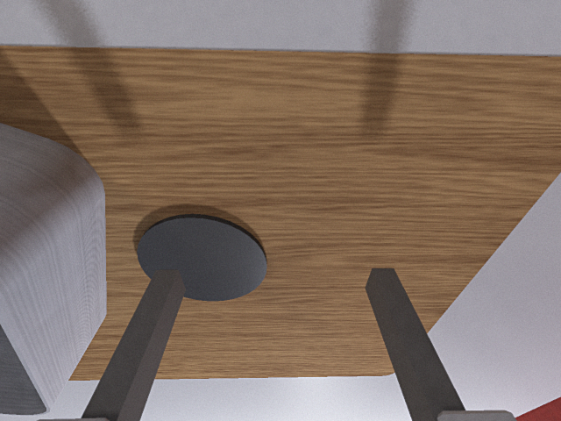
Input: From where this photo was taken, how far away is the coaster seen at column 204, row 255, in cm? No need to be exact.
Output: 16 cm
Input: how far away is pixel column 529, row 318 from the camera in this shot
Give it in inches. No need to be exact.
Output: 9 in
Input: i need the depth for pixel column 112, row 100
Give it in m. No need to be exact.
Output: 0.11 m
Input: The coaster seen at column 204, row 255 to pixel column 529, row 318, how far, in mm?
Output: 315 mm
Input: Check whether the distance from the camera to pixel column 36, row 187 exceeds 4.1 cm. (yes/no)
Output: Yes
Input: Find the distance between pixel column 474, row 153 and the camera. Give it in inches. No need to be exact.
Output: 5 in
